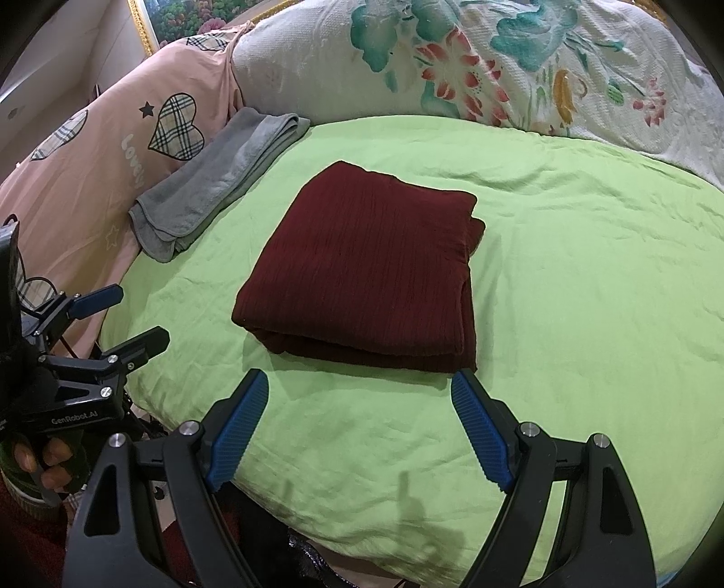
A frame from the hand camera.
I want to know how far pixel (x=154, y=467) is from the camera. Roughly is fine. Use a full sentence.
Measured from the camera, pixel (x=154, y=467) is 6 cm away.
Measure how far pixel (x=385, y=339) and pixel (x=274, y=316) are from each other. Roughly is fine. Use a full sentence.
The straight-line distance between pixel (x=385, y=339) and pixel (x=274, y=316) is 10 cm.
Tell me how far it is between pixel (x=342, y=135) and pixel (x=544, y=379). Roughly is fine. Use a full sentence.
Pixel (x=342, y=135) and pixel (x=544, y=379) sit about 60 cm from each other.
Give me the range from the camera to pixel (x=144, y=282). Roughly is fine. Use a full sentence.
Judging by eye, pixel (x=144, y=282) is 44 cm from the camera.
